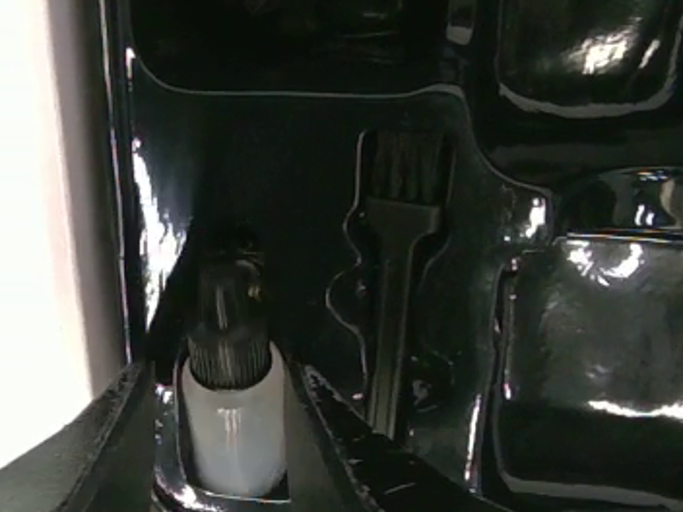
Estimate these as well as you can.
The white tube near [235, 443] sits 1.8 centimeters from the gripper's fingertips.
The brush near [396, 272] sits 3.9 centimeters from the gripper's fingertips.
